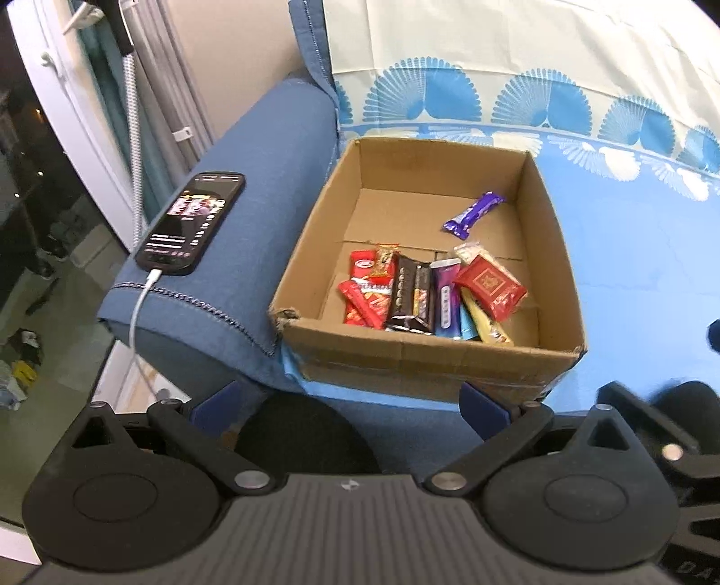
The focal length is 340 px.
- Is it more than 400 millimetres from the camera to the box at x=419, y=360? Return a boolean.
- False
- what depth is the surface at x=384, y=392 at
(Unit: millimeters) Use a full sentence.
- Relative to the camera, the surface at x=384, y=392 sits at a depth of 359 millimetres.
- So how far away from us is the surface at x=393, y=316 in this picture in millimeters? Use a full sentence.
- The estimated depth of the surface at x=393, y=316 from the camera is 364 millimetres.
